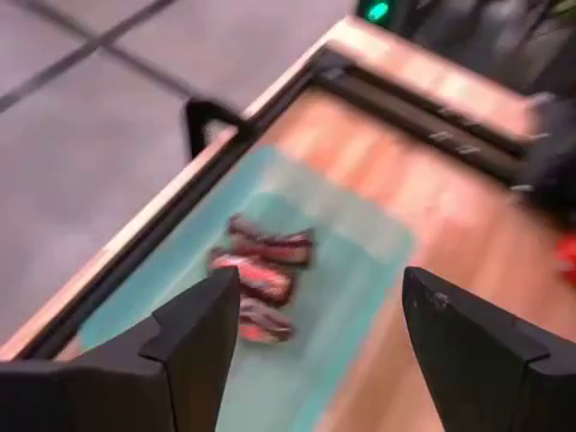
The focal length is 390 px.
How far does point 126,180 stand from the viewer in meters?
1.46

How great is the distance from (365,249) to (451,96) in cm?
29.6

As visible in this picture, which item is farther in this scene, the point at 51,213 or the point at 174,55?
the point at 174,55

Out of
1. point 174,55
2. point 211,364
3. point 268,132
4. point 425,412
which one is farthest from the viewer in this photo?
point 174,55

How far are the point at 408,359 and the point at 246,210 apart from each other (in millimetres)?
228

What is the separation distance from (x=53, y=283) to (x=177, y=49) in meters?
1.24

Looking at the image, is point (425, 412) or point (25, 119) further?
point (25, 119)

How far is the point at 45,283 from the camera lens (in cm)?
122.6

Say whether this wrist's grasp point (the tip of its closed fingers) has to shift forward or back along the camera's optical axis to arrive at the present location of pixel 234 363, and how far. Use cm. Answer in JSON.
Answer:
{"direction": "forward", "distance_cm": 24.6}

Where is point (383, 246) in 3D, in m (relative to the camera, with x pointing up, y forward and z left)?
(-0.034, 0.434, -0.107)

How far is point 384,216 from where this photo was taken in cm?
45.5

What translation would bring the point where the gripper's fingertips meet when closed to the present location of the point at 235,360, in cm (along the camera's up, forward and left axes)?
(-11.3, 24.7, 5.9)

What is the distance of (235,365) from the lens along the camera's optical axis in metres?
0.35

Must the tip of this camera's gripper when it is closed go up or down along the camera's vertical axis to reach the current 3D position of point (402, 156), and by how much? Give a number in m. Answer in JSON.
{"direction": "up", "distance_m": 0.098}

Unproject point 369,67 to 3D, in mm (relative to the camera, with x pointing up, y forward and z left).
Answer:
(217, 569, -119)

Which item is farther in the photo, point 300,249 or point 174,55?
point 174,55

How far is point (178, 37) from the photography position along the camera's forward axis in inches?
76.26

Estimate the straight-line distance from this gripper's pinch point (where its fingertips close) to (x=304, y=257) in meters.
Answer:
0.28

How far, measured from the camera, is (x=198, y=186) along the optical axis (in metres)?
0.43

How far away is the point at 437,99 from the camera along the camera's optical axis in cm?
55.5

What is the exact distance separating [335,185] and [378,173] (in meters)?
0.06

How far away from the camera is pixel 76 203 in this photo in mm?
1386

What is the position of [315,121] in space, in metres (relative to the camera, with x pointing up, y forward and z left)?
(0.126, 0.520, -0.036)

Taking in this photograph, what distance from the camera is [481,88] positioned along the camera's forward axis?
58.8cm

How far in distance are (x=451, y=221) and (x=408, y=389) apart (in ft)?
0.67

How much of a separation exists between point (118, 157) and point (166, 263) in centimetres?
128.2

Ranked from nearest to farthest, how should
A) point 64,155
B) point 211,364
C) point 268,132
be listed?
point 211,364, point 268,132, point 64,155
